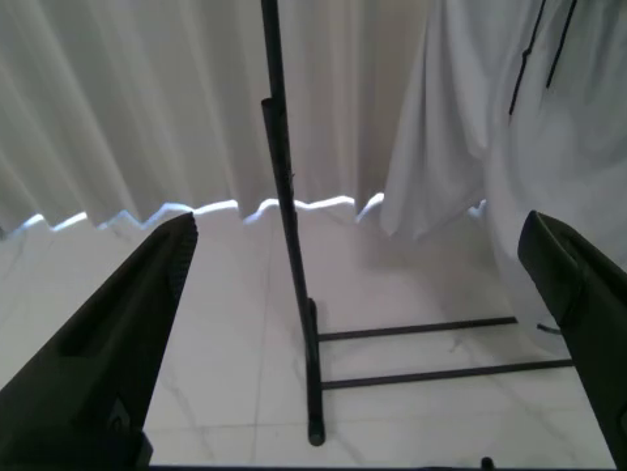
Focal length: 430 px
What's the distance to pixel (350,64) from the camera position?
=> about 127.3 centimetres
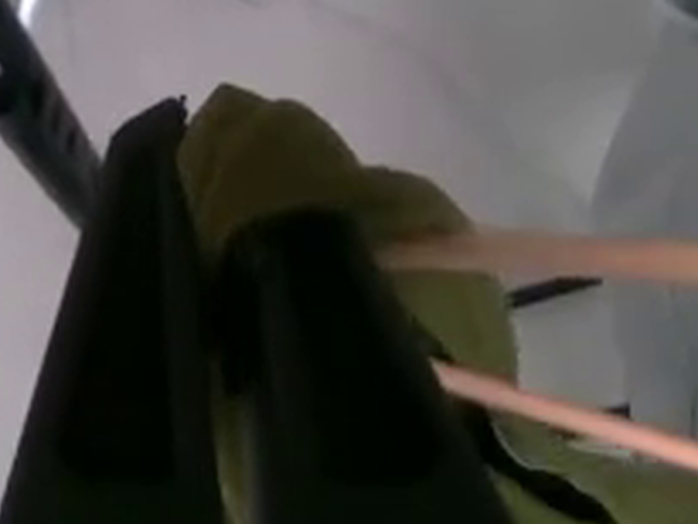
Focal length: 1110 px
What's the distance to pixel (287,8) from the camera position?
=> about 142.0 centimetres
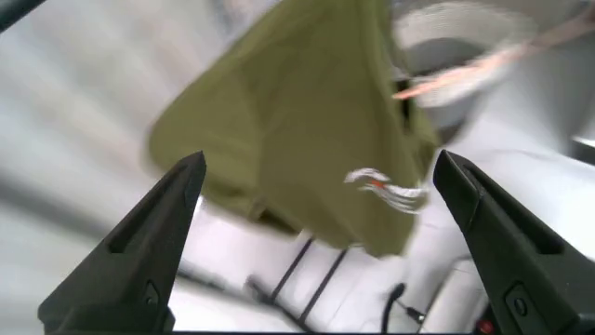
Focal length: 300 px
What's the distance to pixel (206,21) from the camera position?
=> about 112.3 centimetres
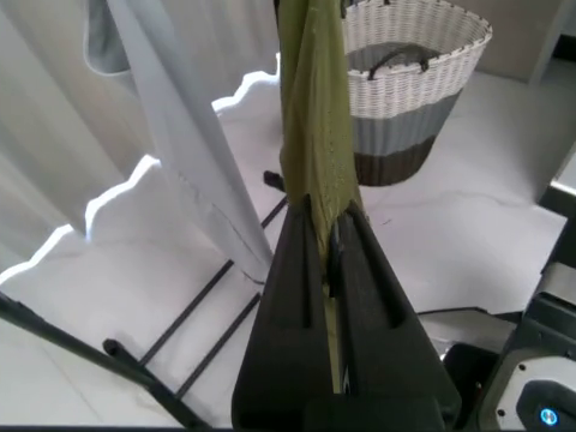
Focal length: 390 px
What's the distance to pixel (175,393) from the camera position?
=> about 100.9 centimetres
